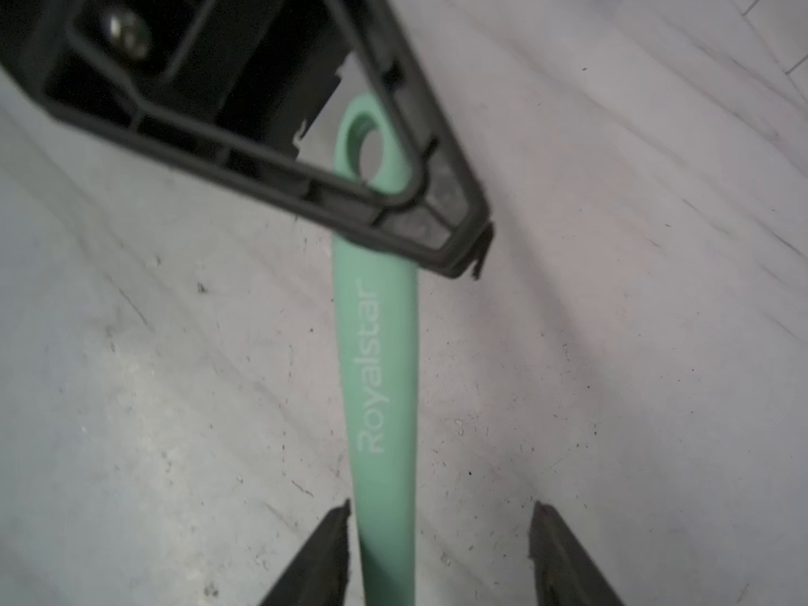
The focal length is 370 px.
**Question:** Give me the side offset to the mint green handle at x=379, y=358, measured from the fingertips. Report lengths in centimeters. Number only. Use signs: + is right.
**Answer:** -1.3

